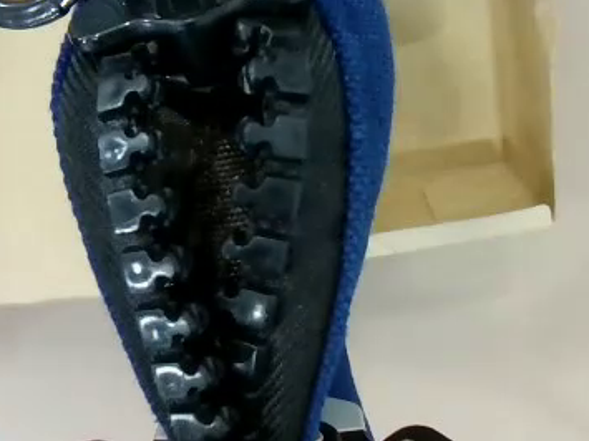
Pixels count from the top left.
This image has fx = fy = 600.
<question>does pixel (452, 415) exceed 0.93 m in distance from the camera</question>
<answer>no</answer>
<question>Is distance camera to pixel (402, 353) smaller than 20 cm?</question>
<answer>no</answer>
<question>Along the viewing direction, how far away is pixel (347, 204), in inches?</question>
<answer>Depth: 3.4 in.</answer>
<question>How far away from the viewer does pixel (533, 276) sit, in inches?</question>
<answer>Approximately 16.0 in.</answer>
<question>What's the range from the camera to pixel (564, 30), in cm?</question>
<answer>Depth: 32.9 cm.</answer>
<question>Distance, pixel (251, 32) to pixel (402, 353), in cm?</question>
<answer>38.6 cm or so.</answer>
